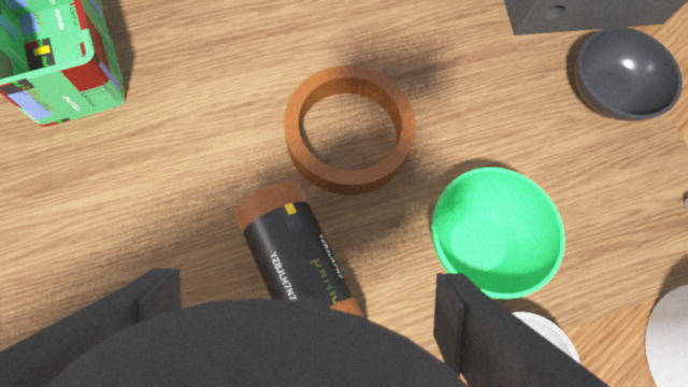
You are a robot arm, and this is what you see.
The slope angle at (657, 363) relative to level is 90°.
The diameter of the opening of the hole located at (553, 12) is 0.017 m.
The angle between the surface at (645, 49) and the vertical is 22°.
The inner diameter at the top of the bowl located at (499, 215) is 0.082 m.
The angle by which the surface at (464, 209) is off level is 48°.
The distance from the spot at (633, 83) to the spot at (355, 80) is 0.236 m.
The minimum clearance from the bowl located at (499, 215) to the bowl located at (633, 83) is 0.096 m.
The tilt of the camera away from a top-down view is 19°.
